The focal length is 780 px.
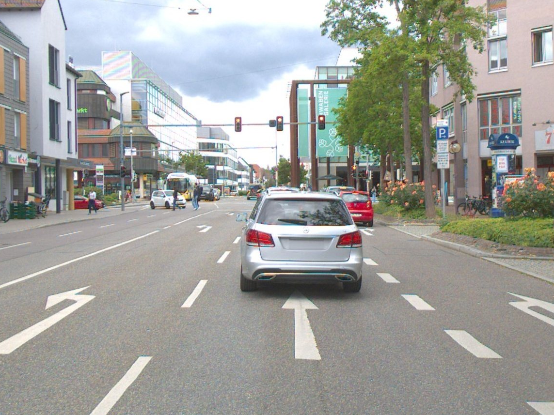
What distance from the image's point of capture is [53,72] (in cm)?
4849

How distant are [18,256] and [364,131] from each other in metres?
30.5

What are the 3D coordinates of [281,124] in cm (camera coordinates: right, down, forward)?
(35, -580, 5733)

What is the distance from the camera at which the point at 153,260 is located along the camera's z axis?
16.7 metres

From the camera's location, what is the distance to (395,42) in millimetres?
33614

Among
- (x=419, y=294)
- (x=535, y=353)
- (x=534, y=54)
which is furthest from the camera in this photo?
(x=534, y=54)

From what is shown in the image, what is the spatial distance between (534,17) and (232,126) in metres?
22.2

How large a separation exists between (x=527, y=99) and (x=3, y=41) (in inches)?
1223

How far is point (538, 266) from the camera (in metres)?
15.8

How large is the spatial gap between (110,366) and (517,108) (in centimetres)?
4654

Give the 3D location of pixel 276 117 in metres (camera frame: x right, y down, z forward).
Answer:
(-0.02, -6.25, 57.14)

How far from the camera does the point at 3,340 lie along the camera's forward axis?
7.99 metres

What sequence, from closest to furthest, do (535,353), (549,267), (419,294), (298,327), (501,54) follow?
(535,353) < (298,327) < (419,294) < (549,267) < (501,54)

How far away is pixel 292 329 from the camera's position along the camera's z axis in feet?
28.8

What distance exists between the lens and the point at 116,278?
525 inches

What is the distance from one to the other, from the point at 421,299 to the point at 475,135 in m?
42.7

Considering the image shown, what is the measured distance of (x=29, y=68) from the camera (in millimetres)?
45874

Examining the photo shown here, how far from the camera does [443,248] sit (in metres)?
20.9

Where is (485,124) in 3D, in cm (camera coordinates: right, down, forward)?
(1391, -526, 5159)

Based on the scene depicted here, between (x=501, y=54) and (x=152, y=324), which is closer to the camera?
(x=152, y=324)

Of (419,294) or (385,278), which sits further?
(385,278)

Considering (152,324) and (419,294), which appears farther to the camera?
(419,294)

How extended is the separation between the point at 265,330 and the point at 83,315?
94.0 inches
